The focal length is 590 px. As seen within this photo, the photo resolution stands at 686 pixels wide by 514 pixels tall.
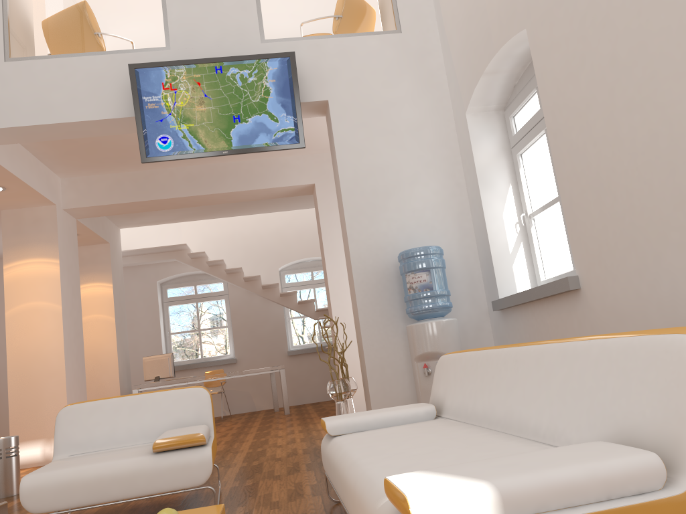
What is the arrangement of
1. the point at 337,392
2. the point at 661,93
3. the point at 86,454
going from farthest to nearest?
the point at 337,392 > the point at 86,454 > the point at 661,93

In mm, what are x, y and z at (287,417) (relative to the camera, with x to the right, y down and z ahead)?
(-800, 2321, 8594)

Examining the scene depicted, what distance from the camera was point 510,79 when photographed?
15.6ft

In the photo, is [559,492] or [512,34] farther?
[512,34]

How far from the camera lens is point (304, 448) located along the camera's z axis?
508cm

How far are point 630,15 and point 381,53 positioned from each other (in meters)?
2.95

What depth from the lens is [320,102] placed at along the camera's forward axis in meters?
5.34

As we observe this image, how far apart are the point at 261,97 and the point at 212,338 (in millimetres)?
8927

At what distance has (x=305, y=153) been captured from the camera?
773 centimetres

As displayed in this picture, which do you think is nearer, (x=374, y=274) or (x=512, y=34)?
(x=512, y=34)

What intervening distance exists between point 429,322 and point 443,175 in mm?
1440

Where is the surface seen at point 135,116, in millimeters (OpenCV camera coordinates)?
(-1729, -1170, 4953)

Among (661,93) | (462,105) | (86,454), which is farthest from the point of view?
(462,105)

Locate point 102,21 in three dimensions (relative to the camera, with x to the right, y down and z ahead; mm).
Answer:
(-2135, -2099, 5280)

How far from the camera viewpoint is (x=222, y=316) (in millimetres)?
13250

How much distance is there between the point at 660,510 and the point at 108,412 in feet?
10.5

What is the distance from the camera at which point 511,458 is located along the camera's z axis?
1.33m

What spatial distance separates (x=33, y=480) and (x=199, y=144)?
2.99 meters

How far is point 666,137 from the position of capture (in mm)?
2627

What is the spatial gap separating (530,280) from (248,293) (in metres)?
7.27

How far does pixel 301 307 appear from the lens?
35.1 ft

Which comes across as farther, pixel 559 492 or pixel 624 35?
pixel 624 35

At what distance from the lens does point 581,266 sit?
11.4ft
